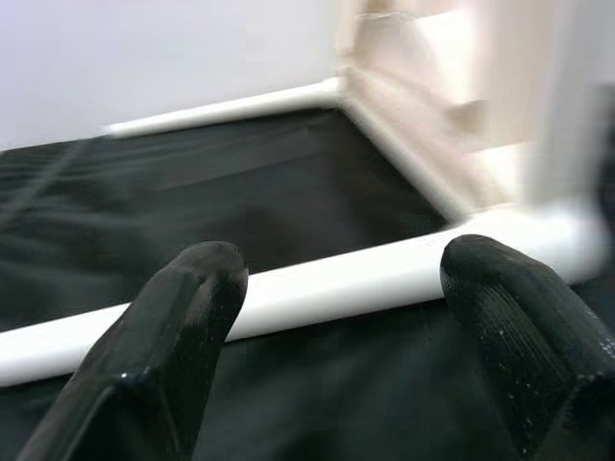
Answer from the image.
sensor-to-point (x=353, y=388) distance (cm) ... 15
sensor-to-point (x=107, y=252) distance (cm) ... 27
sensor-to-point (x=57, y=254) distance (cm) ... 27
sensor-to-point (x=74, y=240) distance (cm) ... 29
sensor-to-point (x=468, y=251) distance (cm) ... 9
sensor-to-point (x=19, y=203) distance (cm) ... 39
d(point (x=353, y=388), point (x=210, y=304)) (cm) ... 9
